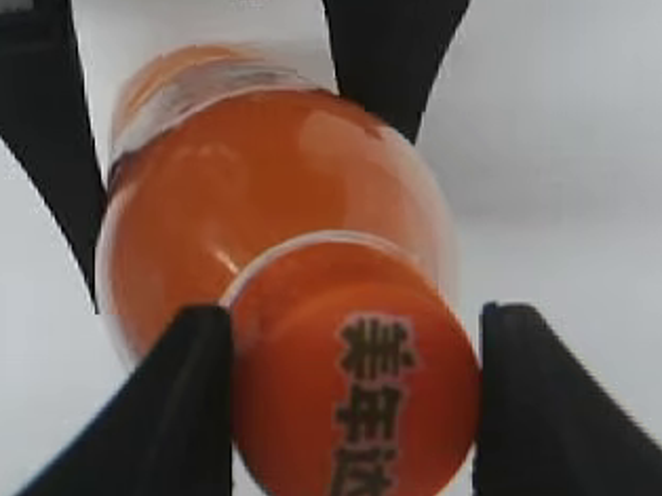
(1) Find the distance between the point at (287, 205) and the point at (551, 77). (Unit: centimetres) Format: JSON
Solution: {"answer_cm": 24.0}
(2) The point at (209, 345) and the point at (551, 77): how much farther off is the second one? (Unit: centimetres) Format: JSON
Solution: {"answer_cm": 25.8}
(3) For the log: distance between the point at (294, 277) and the point at (557, 233)? (Unit: centimetres) Format: JSON
Solution: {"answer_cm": 27.4}
(4) distance from camera to the point at (287, 91)? (Unit: centimetres) Format: JSON
Solution: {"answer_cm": 17.8}
